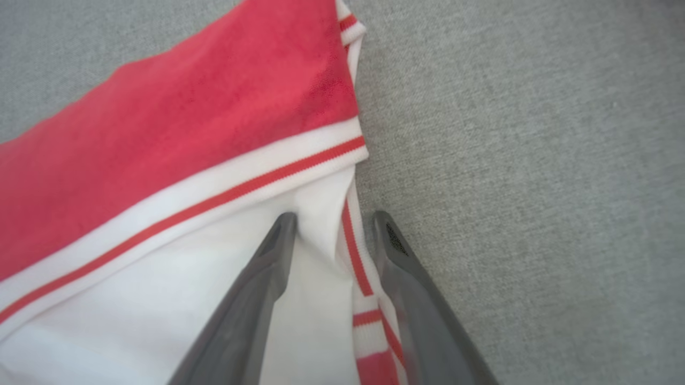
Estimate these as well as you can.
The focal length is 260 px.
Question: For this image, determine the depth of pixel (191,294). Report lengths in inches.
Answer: 4.0 in

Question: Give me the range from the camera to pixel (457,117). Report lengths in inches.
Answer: 3.7 in

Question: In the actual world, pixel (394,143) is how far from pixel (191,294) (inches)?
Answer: 3.8 in

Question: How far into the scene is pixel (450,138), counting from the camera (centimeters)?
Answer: 9.4 cm

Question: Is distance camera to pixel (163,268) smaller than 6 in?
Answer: yep

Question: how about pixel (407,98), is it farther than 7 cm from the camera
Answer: yep

